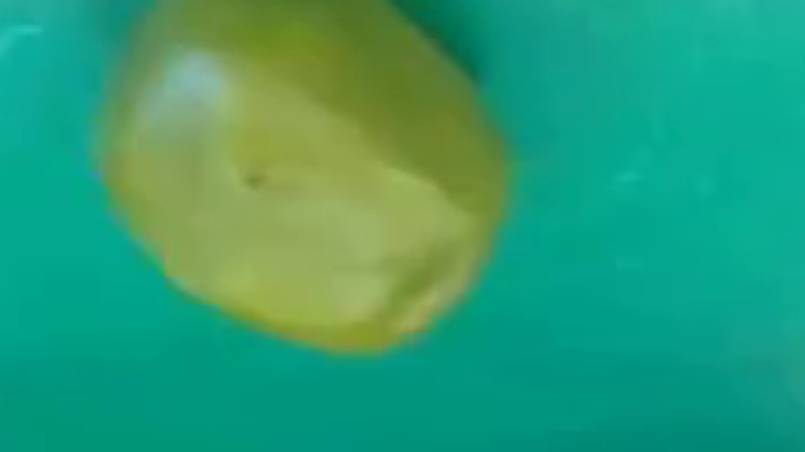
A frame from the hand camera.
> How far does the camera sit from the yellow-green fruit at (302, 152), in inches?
about 5 inches
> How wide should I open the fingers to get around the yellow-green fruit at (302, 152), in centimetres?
about 5 centimetres
